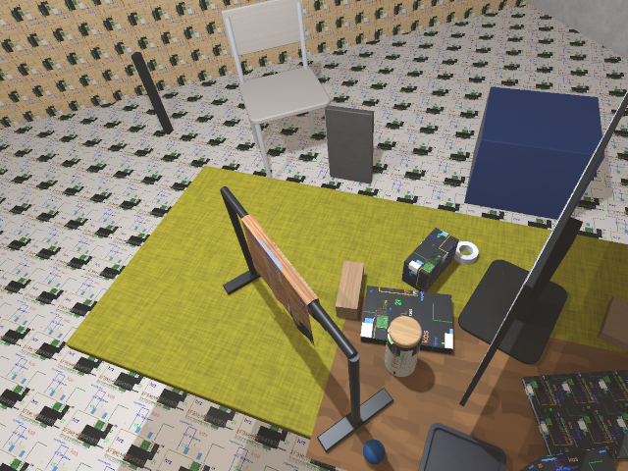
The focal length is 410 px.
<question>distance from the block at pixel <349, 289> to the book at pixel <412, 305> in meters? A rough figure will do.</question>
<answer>0.14 metres</answer>
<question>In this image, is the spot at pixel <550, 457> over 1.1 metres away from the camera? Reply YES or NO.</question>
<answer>NO</answer>
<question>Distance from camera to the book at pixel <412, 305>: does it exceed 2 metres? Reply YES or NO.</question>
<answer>NO</answer>
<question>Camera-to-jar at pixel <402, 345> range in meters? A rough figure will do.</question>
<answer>0.72 metres</answer>
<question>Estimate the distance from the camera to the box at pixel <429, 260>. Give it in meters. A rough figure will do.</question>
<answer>0.91 metres</answer>
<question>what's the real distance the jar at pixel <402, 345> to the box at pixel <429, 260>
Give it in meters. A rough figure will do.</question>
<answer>0.26 metres</answer>
